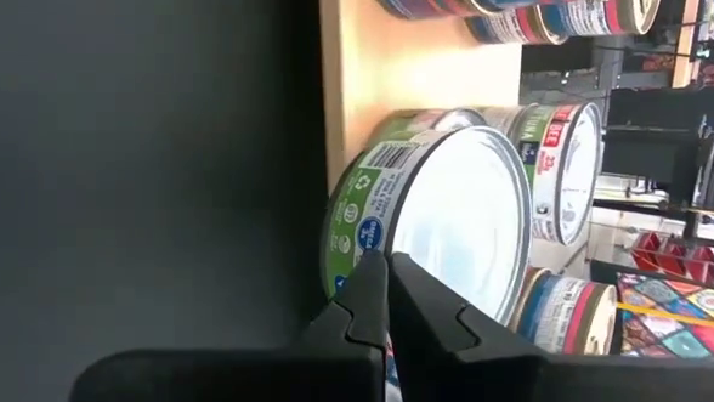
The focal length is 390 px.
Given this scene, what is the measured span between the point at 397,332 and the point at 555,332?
0.199 metres

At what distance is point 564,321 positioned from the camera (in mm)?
243

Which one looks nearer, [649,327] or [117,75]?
[117,75]

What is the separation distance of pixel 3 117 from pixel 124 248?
2.39 inches

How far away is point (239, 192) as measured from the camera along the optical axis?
19.6 cm

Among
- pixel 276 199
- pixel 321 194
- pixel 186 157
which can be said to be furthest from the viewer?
pixel 321 194

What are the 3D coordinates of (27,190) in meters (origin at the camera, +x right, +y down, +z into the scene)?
(-0.113, -0.004, 0.133)

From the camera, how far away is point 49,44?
0.131 metres

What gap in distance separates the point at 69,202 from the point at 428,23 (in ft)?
0.604

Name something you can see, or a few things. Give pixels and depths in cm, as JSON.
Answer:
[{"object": "green label", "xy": [555, 159], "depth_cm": 23.0}, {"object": "plain silvery-blue lid", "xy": [464, 214], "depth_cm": 14.7}]

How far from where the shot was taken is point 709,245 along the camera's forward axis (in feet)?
7.526

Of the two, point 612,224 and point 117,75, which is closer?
point 117,75

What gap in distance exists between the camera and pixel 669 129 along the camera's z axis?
259.0cm

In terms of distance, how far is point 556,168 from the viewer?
22.9cm

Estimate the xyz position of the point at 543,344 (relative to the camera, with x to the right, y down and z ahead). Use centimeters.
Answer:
(11.3, 8.7, 24.2)

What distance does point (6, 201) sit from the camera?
0.426 ft

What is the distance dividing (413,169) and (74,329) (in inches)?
5.58

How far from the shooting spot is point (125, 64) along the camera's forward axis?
5.88 inches
